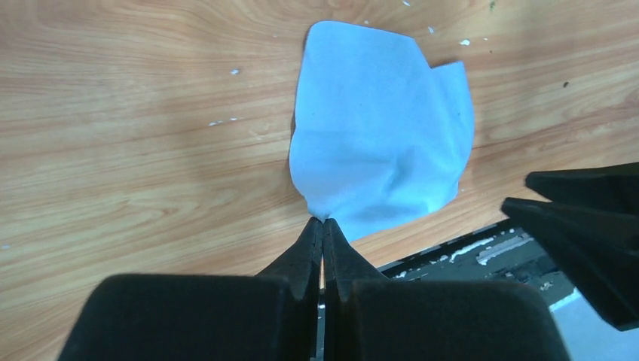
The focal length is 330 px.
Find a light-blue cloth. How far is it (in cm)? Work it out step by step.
Position in the image: (382, 141)
Edges: (363, 236), (399, 35)
Size in pixels = √((399 − 363)² + (236 − 35)²) = 204 px
Real size ≈ 11.7 cm
Distance = focal length × real size ÷ size in pixels = 330 × 11.7 ÷ 204 = 18.9 cm
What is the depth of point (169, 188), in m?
0.154
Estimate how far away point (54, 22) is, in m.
0.119
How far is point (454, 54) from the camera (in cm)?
18.9
